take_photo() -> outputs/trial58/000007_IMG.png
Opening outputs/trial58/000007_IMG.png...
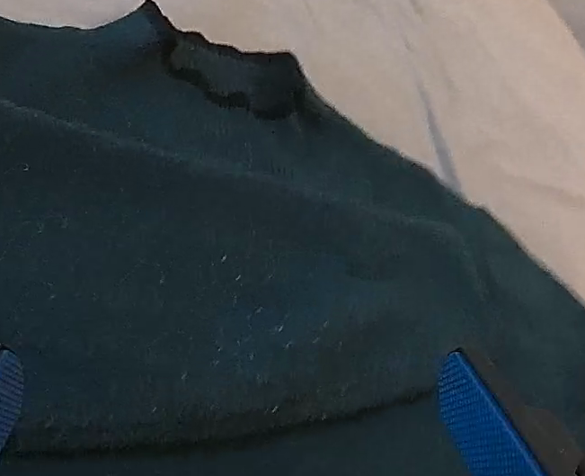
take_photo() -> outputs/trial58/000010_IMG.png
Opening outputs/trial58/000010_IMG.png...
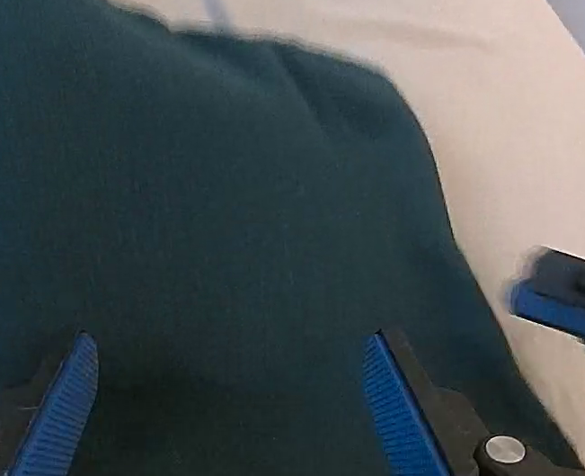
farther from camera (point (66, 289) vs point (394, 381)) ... point (66, 289)
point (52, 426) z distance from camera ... 88mm
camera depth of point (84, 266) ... 141mm
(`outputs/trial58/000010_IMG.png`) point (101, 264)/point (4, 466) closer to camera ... point (4, 466)
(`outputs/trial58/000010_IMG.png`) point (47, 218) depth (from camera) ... 138mm
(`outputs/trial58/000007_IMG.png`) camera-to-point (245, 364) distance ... 204mm
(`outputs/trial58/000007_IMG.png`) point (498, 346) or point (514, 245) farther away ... point (514, 245)
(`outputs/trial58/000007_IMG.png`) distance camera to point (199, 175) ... 239mm
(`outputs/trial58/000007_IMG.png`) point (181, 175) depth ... 233mm
